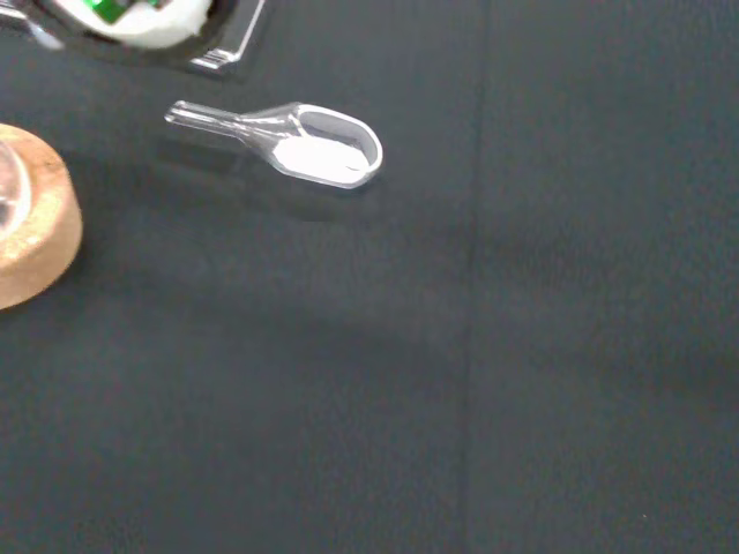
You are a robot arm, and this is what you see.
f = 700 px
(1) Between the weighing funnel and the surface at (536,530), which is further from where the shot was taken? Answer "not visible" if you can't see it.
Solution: The weighing funnel.
